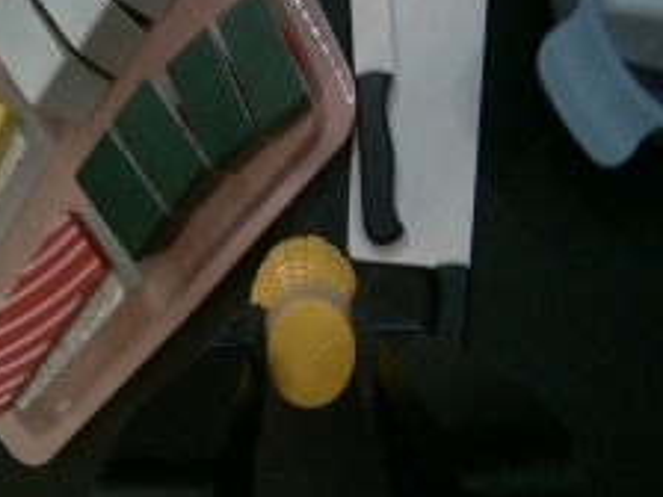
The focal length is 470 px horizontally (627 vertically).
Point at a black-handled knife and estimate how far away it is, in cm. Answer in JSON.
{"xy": [371, 42], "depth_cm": 20.8}
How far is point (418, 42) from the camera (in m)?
0.211
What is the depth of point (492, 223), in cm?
21.0
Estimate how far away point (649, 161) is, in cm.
19.8
